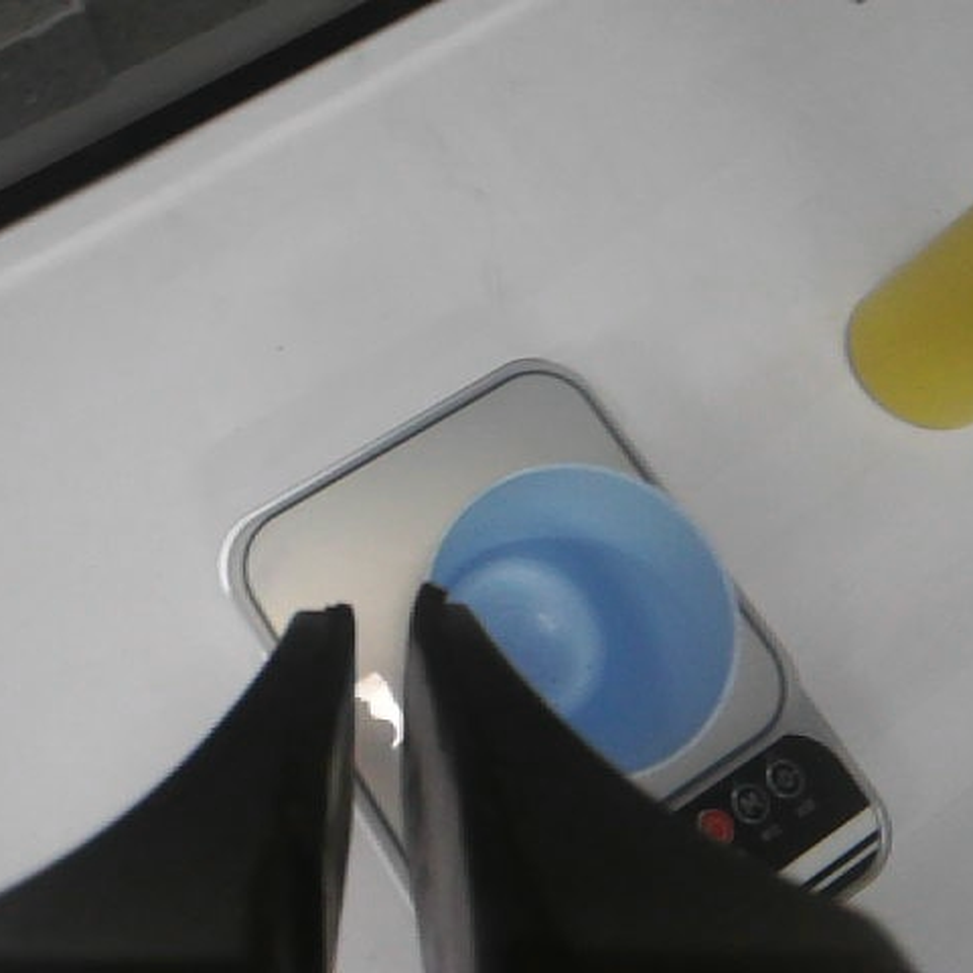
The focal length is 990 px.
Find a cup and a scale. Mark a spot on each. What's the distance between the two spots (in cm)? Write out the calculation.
Cup: pixel (605, 596), depth ≈ 28.1 cm
Scale: pixel (767, 781), depth ≈ 32.2 cm
Offset across the image ≈ 8.9 cm
Depth offset = 32.2 − 28.1 = 4.1 cm
Distance = √(offset across the image² + depth offset²) = √(8.9² + 4.1²) = 9.8 cm
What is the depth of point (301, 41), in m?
0.415
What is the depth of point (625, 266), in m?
0.393
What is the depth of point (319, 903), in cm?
7.9
